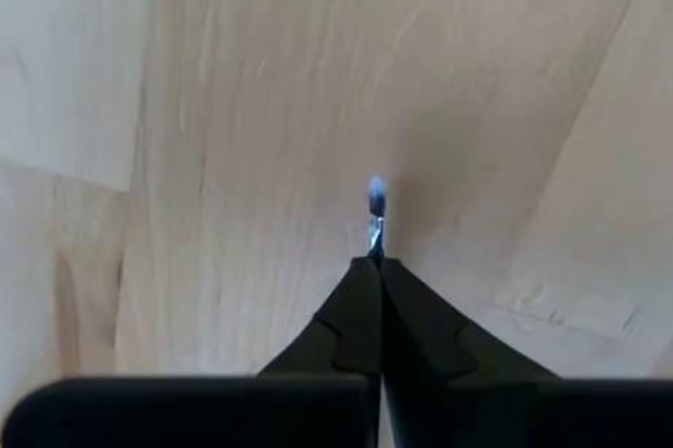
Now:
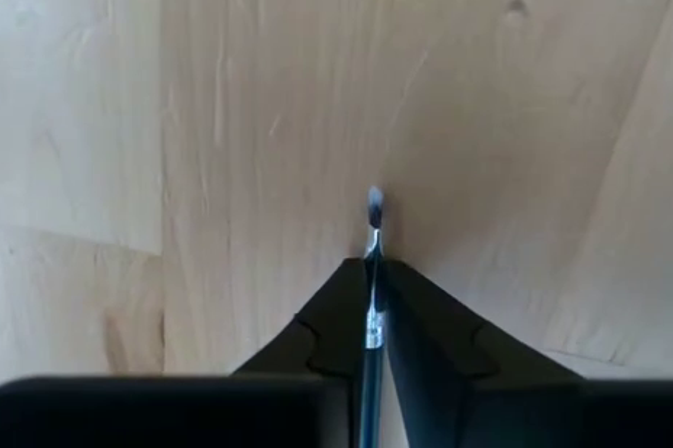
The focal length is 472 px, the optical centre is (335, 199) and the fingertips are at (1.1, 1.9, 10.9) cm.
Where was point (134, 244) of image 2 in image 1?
[99, 178]
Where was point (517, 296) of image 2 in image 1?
[471, 257]
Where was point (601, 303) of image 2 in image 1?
[545, 268]
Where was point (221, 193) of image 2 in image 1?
[202, 135]
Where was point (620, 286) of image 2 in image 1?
[565, 252]
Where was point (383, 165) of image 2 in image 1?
[364, 120]
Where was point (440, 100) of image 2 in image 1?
[426, 60]
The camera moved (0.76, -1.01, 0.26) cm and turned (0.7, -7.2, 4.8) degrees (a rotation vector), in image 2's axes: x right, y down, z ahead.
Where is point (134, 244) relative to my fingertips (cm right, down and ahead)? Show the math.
Same point in image 1: (99, 178)
Lens distortion: small
With the camera's turn undone = (99, 178) rotated by (-0.7, 7.2, -4.8) degrees = (168, 201)
Shift in y = 201 - 244 = -43 px
Pixels from centre = 201 - 199 = 2 px
Depth = (focal length · move down - pixels from centre · move ahead) / shift = (472 · (-1.01) - 2 · 0.26) / (-43) = (-476.72 - 0.52) / (-43) = -477.24 / (-43) = 11.1 cm
Right of the camera = (x - centre x) · depth / focal length = (134 - 335) · 11.1 / 472 = -4.7 cm
Down from the camera = (y - centre y) · depth / focal length = (244 - 199) · 11.1 / 472 = 1.1 cm
Offset = (right, down, depth) - fingertips = (-4.7, 1.1, 11.1) - (1.1, 1.9, 10.9) = (-5.8, -0.8, 0.2) cm
Would closing now pinch that exact spot? no
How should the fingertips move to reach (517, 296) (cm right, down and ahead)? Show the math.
Same point in image 1: (471, 257)
Lens distortion: small
With the camera's turn undone = (471, 257) rotated by (-0.7, 7.2, -4.8) degrees = (543, 251)
Shift in y = 251 - 296 = -45 px
Pixels from centre = 251 - 199 = 52 px
Depth = (focal length · move down - pixels from centre · move ahead) / shift = (472 · (-1.01) - 52 · 0.26) / (-45) = (-476.72 - 13.52) / (-45) = -490.24 / (-45) = 10.9 cm
Right of the camera = (x - centre x) · depth / focal length = (517 - 335) · 10.9 / 472 = 4.2 cm
Down from the camera = (y - centre y) · depth / focal length = (296 - 199) · 10.9 / 472 = 2.2 cm
Offset = (right, down, depth) - fingertips = (4.2, 2.2, 10.9) - (1.1, 1.9, 10.9) = (3.1, 0.3, 0.0) cm
Would closing now pinch that exact spot? maybe
